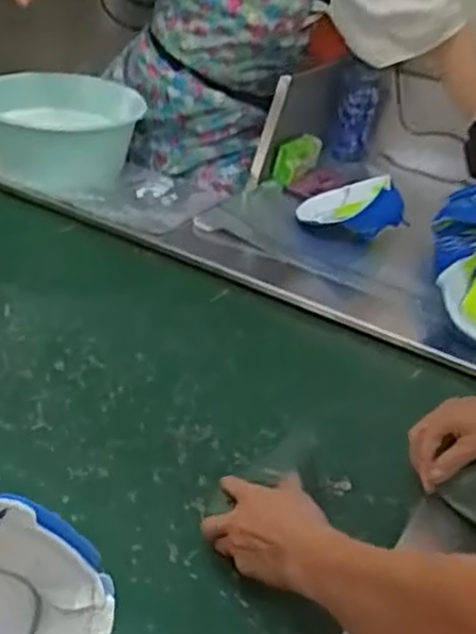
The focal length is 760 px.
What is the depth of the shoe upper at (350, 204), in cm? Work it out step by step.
Edges: (297, 221), (398, 190)
Real size: about 18.0 cm
Size in the image = sqrt((398 - 297)^2 + (221 - 190)^2) = 106 px
Distance from the camera = focal length * real size / size in the image = 760 * 18.0 / 106 = 129.1 cm
